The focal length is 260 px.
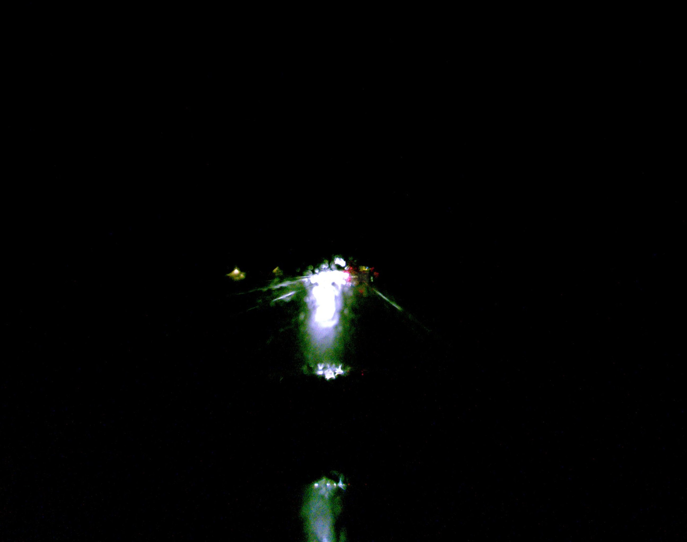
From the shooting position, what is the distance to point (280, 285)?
27562 millimetres

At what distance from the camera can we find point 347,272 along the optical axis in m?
26.6

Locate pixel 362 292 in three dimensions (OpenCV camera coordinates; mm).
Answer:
(1439, 2324, 26593)

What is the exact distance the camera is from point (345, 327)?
273 inches

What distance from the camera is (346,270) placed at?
26.6 meters

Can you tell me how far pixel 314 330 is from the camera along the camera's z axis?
22.4 ft

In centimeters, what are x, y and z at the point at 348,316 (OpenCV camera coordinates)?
(1, 151, 838)

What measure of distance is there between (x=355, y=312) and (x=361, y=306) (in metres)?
1.91

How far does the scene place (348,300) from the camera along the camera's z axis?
494 inches

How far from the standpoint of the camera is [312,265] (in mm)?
77809

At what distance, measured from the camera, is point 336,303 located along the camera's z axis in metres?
11.6

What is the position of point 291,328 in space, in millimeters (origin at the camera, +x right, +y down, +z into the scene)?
(-1461, 1513, 6621)

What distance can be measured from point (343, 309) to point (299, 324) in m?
2.86

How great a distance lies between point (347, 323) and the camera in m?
7.33
